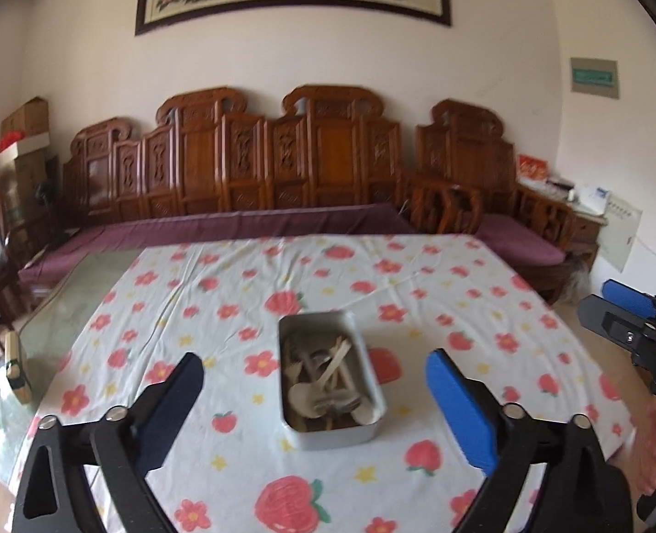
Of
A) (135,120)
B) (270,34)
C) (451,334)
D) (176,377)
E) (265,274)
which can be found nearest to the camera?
(176,377)

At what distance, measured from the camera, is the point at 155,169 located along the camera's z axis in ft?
4.159

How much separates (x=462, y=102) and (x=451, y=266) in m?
1.239

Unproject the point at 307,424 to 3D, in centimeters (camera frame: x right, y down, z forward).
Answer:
(-2.5, 20.6, 32.7)

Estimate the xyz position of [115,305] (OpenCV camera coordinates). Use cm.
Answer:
(-49.3, 8.7, 51.7)

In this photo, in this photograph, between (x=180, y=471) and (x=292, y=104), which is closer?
(x=180, y=471)

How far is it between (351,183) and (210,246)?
868 mm

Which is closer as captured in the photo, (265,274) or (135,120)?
(265,274)

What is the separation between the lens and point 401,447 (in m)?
0.297

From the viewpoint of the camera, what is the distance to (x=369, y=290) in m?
0.600

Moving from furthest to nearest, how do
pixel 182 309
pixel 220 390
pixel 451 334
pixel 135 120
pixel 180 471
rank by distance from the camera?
1. pixel 135 120
2. pixel 182 309
3. pixel 451 334
4. pixel 220 390
5. pixel 180 471

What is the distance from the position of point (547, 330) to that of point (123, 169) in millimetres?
1948

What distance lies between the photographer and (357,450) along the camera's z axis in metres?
0.296

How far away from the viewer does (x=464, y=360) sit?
1.388ft

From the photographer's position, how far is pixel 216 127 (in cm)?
124.6

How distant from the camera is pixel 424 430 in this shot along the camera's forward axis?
0.317 meters

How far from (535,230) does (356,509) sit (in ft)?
5.357

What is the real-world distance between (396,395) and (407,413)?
0.113 ft

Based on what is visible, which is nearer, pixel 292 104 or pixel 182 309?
pixel 182 309

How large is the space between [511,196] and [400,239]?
1.186 m

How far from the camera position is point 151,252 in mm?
742

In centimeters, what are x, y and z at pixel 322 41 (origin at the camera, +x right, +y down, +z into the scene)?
(-1.5, -118.3, 113.7)

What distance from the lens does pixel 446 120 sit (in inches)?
53.21
